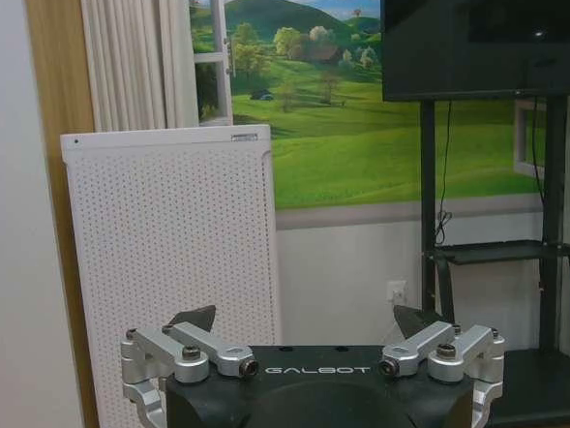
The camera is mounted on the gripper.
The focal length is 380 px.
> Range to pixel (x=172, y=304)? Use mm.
approx. 1061 millimetres
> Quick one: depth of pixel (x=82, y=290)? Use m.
approx. 1.046 metres
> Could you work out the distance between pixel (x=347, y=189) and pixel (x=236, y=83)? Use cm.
approx. 61.5 centimetres
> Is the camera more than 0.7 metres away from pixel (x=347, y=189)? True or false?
true
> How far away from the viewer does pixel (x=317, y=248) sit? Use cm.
approx. 160.6 centimetres
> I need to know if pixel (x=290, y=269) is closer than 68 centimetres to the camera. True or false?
false
